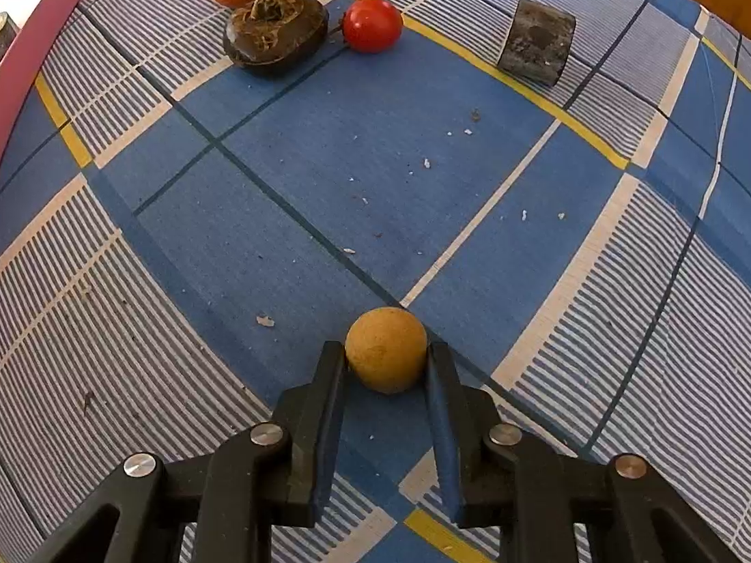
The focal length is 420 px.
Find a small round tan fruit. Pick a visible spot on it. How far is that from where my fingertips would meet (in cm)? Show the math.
Where the fingertips would meet: pixel (387, 358), depth ≈ 12.9 cm
Small round tan fruit: pixel (385, 350), depth ≈ 11.0 cm
Ahead = object depth − fingertip depth = 11.0 − 12.9 = -1.9 cm
Right of the fingertips ≈ -0.1 cm
Down from the fingertips ≈ -0.8 cm
Straight-line distance = √(ahead² + right² + down²) = √((-1.9)² + (-0.1)² + (-0.8)²) = 2.1 cm
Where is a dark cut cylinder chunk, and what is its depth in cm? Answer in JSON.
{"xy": [537, 41], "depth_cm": 15.0}
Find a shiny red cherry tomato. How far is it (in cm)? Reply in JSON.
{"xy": [371, 24], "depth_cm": 16.2}
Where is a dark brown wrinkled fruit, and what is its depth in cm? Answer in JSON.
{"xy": [276, 34], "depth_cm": 15.2}
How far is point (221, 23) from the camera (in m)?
0.185
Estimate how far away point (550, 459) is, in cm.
7.1
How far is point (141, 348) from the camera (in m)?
0.120
